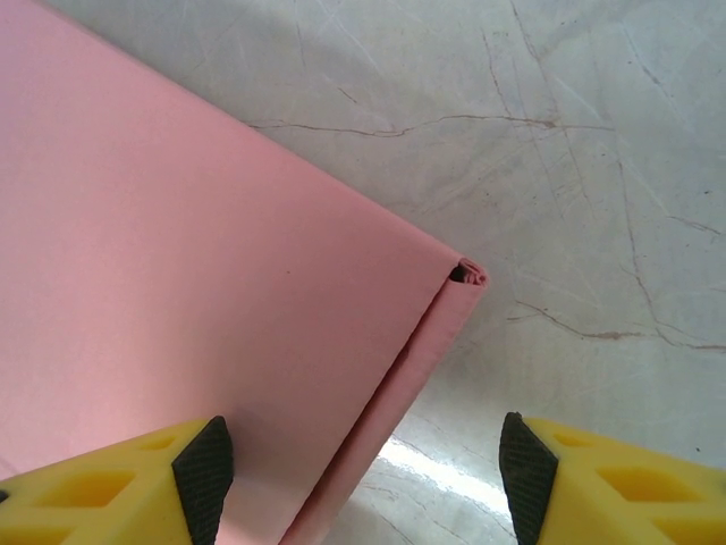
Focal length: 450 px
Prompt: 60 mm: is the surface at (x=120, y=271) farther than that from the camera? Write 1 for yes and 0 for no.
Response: 1

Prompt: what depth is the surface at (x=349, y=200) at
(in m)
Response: 0.090 m.

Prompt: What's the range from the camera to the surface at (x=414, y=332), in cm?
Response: 8.9 cm, roughly.

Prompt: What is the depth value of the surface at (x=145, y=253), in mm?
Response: 97 mm or so.

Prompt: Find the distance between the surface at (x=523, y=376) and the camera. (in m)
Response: 0.115 m.

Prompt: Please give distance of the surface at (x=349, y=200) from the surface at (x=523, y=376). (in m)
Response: roughly 0.066 m

